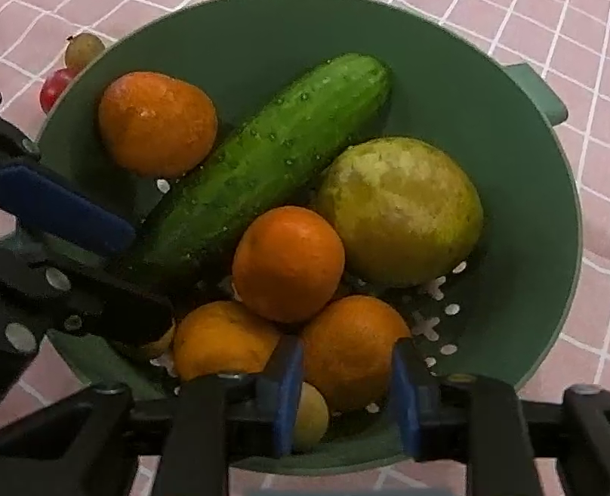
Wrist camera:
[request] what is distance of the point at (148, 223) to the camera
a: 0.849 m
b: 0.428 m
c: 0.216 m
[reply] c: 0.216 m
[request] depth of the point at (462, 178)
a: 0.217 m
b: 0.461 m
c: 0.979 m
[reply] a: 0.217 m
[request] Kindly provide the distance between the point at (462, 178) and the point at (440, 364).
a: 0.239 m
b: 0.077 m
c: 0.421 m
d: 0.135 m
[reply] b: 0.077 m
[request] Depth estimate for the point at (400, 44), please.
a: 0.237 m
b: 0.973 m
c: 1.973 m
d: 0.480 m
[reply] a: 0.237 m
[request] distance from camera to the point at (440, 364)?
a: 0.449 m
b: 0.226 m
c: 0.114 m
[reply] b: 0.226 m
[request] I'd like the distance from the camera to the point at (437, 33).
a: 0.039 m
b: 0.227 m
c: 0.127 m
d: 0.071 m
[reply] b: 0.227 m
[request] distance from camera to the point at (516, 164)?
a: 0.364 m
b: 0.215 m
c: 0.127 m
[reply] b: 0.215 m
